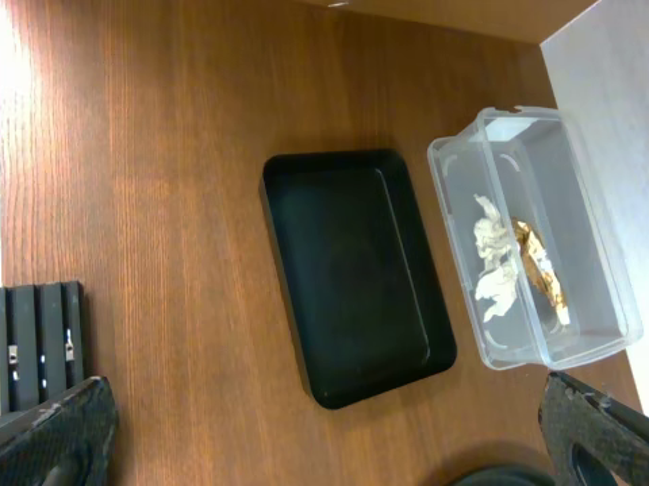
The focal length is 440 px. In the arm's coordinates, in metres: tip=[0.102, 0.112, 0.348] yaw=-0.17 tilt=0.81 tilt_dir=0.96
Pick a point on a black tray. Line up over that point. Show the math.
Black tray: pixel (363, 294)
Where the gripper would land: (175, 364)
Offset right in the image: about 0.204 m
Offset up in the image: about 0.081 m
Image right, in the arm's axes = (cos(yaw), sin(yaw)) = (cos(-0.17), sin(-0.17)) = (0.986, -0.169)
Image up, in the arm's axes = (-sin(yaw), cos(yaw)) = (0.169, 0.986)
Move = offset right * image right + offset up * image up = 0.204 * (0.986, -0.169) + 0.081 * (0.169, 0.986) = (0.215, 0.045) m
Target = tip + move = (0.102, 0.112) + (0.215, 0.045) = (0.317, 0.157) m
Length of the move = sqrt(0.215^2 + 0.045^2) = 0.220 m
Lined up before the move (within 0.02 m)? 0.220 >= 0.02, so no
